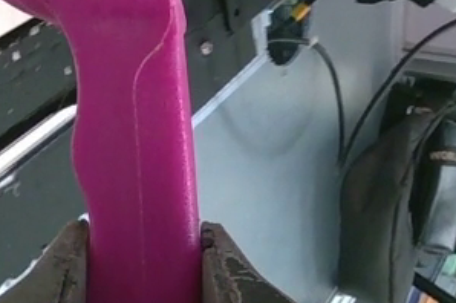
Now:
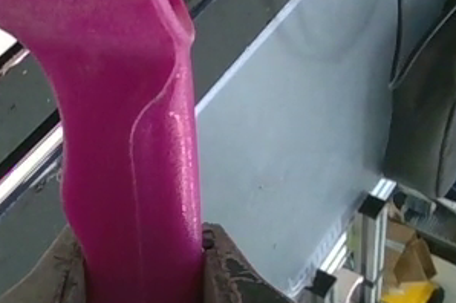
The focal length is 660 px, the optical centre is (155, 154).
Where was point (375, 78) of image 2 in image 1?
[321, 181]
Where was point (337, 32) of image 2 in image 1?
[281, 122]
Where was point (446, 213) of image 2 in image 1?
out of view
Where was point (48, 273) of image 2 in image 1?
on the gripper
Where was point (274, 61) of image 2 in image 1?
[223, 134]
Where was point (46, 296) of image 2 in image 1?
on the gripper
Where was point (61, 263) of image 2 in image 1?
on the gripper
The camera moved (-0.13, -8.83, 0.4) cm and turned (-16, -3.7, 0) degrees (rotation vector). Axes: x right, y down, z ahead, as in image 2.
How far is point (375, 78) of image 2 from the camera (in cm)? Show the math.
Same point in image 1: (321, 181)
Lens distortion: small
With the camera's turn undone = (321, 181) rotated by (16, 3.7, 0) degrees = (373, -8)
Parallax in y = -8 - 78 = -86 px
Pixels from centre = -8 - 154 = -162 px
Depth = (focal length * move down - pixels from centre * move ahead) / parallax = (660 * (-8.83) - (-162) * 0.4) / (-86) = (-5827.8 - (-64.8)) / (-86) = -5763 / (-86) = 67.0 cm
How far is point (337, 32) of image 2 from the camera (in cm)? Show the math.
Same point in image 1: (281, 122)
Lens distortion: small
With the camera's turn undone = (281, 122) rotated by (16, 3.7, 0) degrees = (334, -72)
Parallax in y = -72 - 32 = -104 px
Pixels from centre = -72 - 154 = -226 px
Depth = (focal length * move down - pixels from centre * move ahead) / parallax = (660 * (-8.83) - (-226) * 0.4) / (-104) = (-5827.8 - (-90.4)) / (-104) = -5737.4 / (-104) = 55.2 cm
